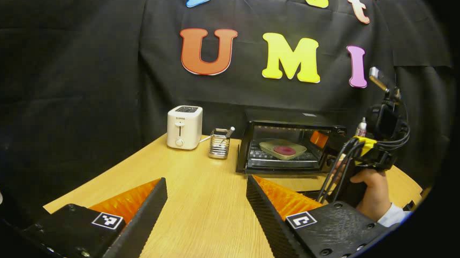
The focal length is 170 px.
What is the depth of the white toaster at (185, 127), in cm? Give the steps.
Real size ~ 12.6 cm
Edge pixels: (167, 126), (201, 128)
Size in pixels = sqrt((201 - 167)**2 + (128 - 126)**2) = 34 px
Distance from the camera = focal length * real size / size in pixels = 170 * 12.6 / 34 = 63.0 cm
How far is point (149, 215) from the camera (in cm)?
9.0
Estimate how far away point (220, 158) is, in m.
0.58
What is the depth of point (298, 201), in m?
0.09
